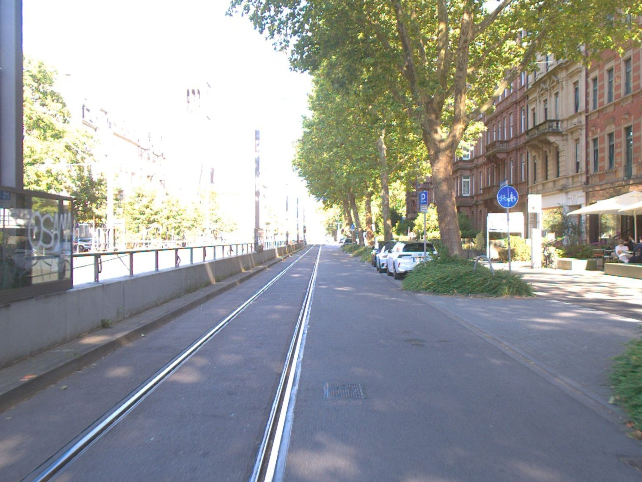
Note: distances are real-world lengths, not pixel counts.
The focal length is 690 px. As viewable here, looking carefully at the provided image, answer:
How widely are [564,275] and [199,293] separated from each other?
1303cm

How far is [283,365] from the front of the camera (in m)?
8.33

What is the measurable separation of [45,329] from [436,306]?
31.3 feet

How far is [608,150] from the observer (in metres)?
39.6

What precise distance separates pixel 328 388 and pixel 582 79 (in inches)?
1619

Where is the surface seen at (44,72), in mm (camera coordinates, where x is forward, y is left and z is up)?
(54559, 21536, 12467)

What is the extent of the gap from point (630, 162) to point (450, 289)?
74.5 feet

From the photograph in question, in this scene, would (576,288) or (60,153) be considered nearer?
(576,288)

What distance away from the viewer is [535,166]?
52340 millimetres

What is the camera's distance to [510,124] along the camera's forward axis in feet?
196

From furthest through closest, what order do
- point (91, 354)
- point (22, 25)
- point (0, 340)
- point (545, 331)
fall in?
point (545, 331), point (91, 354), point (22, 25), point (0, 340)

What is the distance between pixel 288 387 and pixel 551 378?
3.04 metres

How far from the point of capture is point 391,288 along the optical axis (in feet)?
69.1

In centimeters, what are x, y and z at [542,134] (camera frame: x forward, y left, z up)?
(4694, -1512, 694)

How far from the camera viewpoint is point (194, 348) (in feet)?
31.6

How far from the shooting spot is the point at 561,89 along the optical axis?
4643cm

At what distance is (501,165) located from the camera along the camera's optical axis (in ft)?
204

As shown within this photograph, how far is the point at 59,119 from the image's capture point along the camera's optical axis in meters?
59.3

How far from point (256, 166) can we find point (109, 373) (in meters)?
30.5

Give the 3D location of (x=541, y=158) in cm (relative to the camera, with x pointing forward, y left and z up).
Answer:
(5080, -1623, 578)

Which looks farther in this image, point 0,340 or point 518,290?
point 518,290

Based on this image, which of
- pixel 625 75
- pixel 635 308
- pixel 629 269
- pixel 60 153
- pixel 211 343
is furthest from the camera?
pixel 60 153

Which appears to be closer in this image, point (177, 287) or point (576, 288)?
point (177, 287)
